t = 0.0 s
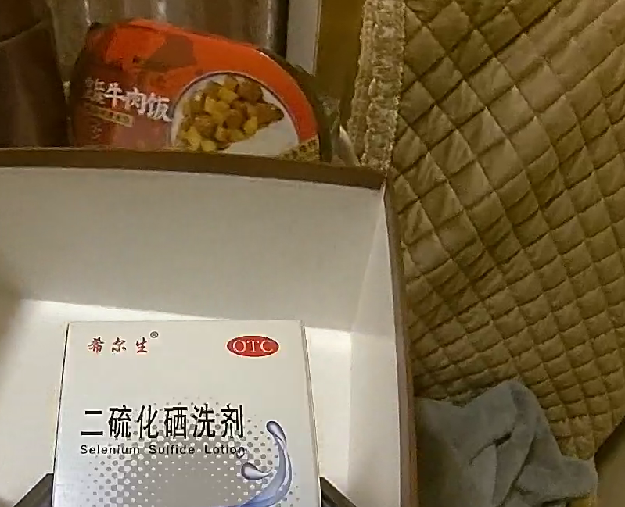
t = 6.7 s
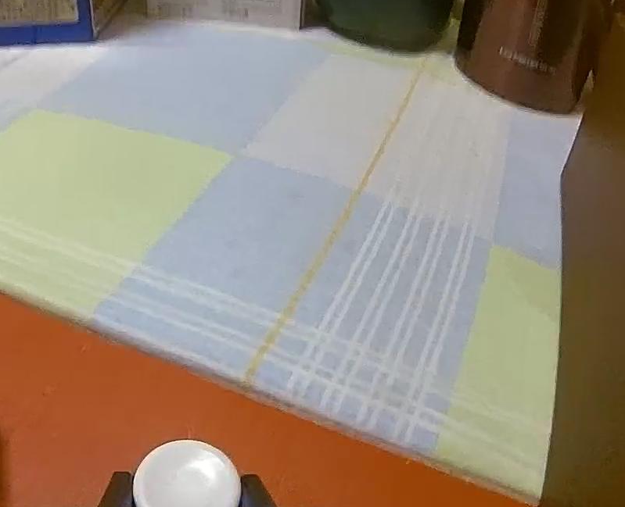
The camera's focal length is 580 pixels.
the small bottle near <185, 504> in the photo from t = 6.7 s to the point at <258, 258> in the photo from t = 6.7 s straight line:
6.3in.
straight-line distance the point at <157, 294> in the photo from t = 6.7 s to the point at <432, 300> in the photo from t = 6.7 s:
4.8in.
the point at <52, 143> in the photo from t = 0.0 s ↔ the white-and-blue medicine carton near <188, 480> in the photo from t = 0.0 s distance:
14.2in.
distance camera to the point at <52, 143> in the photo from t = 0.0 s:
15.9in.
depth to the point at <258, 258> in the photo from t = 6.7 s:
10.6in.
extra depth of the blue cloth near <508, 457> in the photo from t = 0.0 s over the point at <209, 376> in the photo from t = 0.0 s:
15.2in.
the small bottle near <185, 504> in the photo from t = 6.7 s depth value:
4.6in.
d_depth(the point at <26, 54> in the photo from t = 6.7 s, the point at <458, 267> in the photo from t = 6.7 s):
5.0in.
